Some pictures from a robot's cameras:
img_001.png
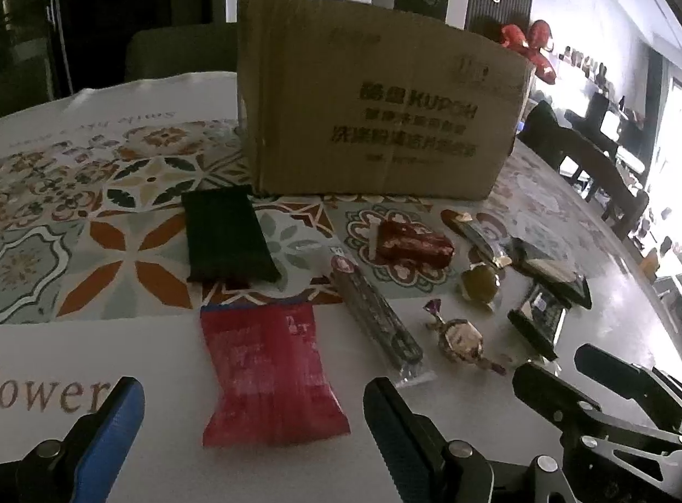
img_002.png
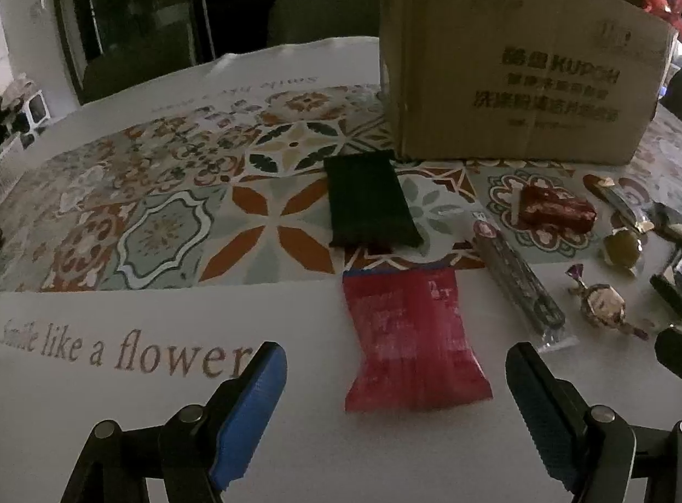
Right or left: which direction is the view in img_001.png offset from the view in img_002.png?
right
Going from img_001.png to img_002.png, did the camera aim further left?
yes
